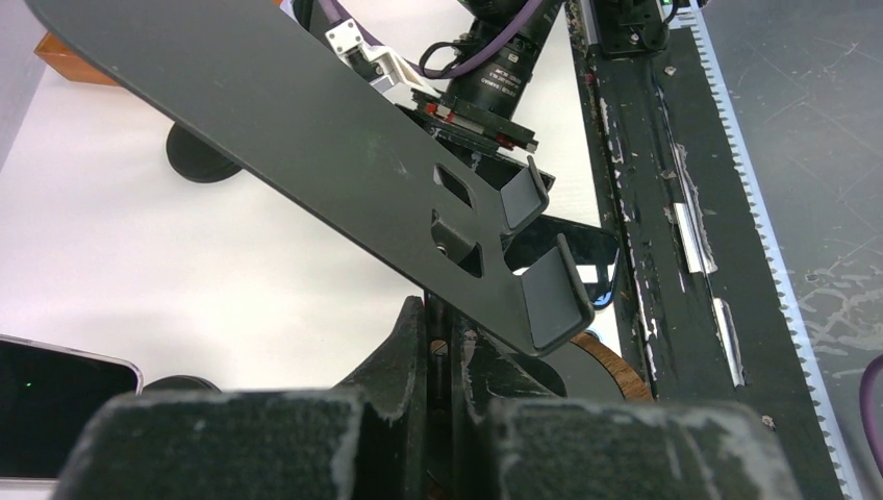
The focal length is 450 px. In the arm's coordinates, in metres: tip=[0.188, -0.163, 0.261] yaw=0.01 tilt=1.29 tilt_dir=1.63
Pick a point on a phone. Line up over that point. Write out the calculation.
Phone: pixel (59, 380)
Where the gripper would land: (442, 307)
Offset right in the image ≈ -0.236 m
Offset up in the image ≈ -0.008 m
Image right, in the arm's axes = (cos(yaw), sin(yaw)) = (cos(0.01), sin(0.01)) = (1.000, 0.010)
Image up, in the arm's axes = (-sin(yaw), cos(yaw)) = (-0.010, 1.000)
Move = offset right × image right + offset up × image up = -0.236 × (1.000, 0.010) + (-0.008) × (-0.010, 1.000) = (-0.236, -0.010) m
Goal = tip + move = (0.188, -0.163) + (-0.236, -0.010) = (-0.048, -0.173) m
Distance to move = √((-0.236)² + (-0.010)²) = 0.236 m
Lined up to begin with (within 0.02 m)? 0.236 ≥ 0.02, so no
